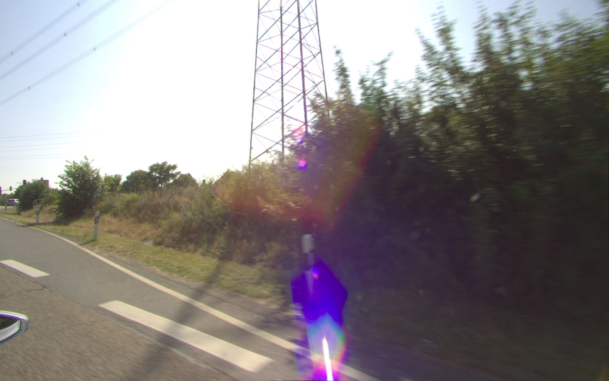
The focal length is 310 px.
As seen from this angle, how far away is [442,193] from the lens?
566 cm

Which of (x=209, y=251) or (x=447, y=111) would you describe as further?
(x=209, y=251)

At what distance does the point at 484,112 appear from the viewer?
4498 mm

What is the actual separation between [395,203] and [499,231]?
162 centimetres

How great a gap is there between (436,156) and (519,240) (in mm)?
1968

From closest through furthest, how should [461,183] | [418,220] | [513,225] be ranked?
1. [513,225]
2. [461,183]
3. [418,220]

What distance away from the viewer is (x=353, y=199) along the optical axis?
18.5ft

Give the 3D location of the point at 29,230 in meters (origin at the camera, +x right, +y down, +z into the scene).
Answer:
(-14.04, 1.70, 15.87)

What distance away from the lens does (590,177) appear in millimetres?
3623

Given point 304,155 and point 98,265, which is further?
point 98,265

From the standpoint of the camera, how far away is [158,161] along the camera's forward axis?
79.5 meters

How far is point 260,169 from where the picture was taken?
1095 centimetres

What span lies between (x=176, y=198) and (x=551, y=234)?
14946mm

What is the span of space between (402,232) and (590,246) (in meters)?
2.29

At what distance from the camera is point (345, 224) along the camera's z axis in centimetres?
529

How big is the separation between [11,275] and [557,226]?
30.6 feet

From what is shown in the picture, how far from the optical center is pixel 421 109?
4.34 meters

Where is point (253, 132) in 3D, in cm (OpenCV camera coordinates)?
(-467, -558, 2852)

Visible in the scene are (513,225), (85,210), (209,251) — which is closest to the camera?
(513,225)

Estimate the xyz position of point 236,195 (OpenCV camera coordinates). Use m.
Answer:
(-2.44, -0.03, 11.09)

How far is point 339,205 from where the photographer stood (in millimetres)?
5556

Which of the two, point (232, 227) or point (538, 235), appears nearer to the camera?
point (538, 235)

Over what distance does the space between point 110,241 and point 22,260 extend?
14.3 ft
